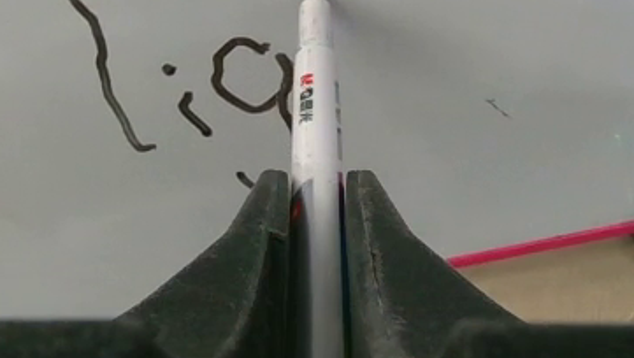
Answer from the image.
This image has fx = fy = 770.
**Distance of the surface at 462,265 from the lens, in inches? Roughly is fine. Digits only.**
11

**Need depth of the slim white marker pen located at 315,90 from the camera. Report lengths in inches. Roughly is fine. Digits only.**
6

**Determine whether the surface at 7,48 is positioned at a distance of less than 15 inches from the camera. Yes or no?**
yes

